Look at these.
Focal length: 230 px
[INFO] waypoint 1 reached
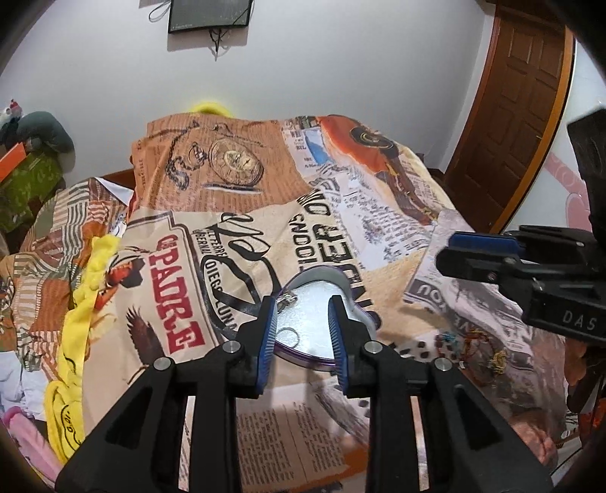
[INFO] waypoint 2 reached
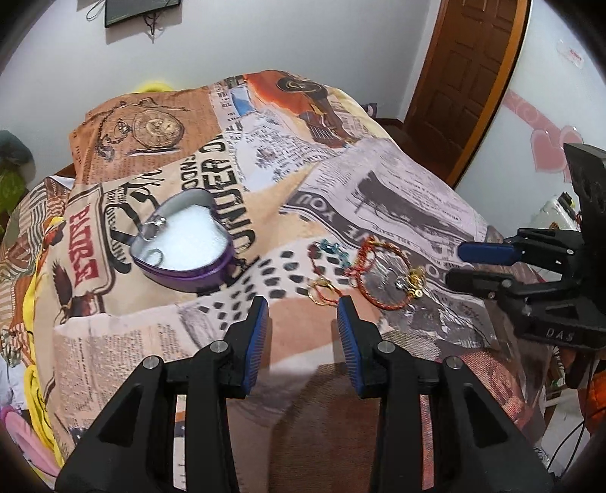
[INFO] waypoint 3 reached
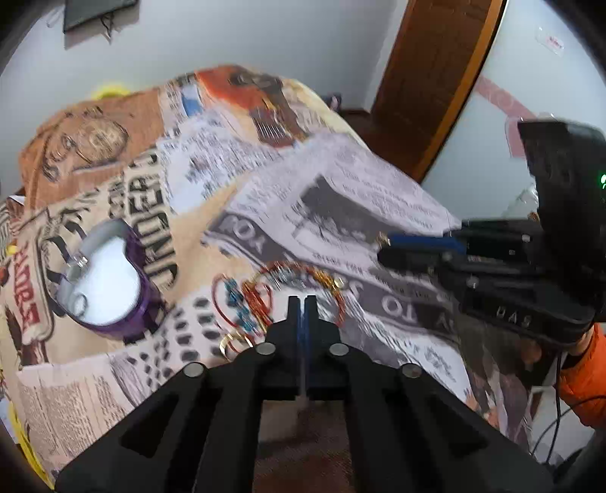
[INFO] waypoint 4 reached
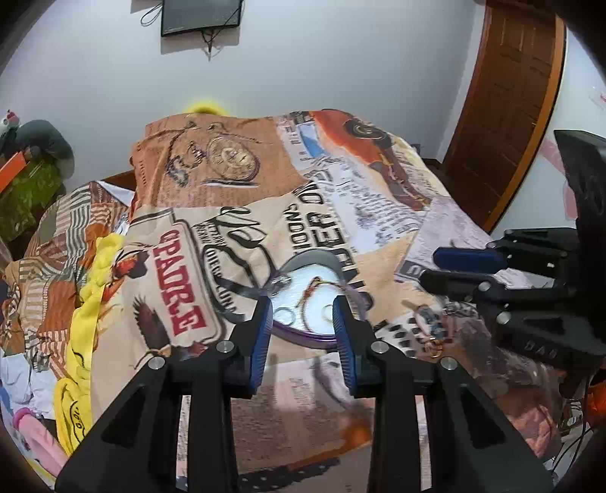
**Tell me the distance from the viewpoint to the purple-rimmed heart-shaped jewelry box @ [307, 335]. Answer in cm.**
19.6

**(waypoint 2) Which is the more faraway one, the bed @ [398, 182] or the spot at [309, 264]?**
bed @ [398, 182]

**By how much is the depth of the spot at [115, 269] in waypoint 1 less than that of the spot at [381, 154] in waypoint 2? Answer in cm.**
14.9

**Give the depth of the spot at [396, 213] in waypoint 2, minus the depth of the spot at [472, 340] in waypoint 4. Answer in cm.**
7.1

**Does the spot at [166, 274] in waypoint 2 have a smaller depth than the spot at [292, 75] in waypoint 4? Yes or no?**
Yes.

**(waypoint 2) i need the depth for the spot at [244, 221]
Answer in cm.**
24.1

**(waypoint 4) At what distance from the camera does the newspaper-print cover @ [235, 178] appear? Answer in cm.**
46.6

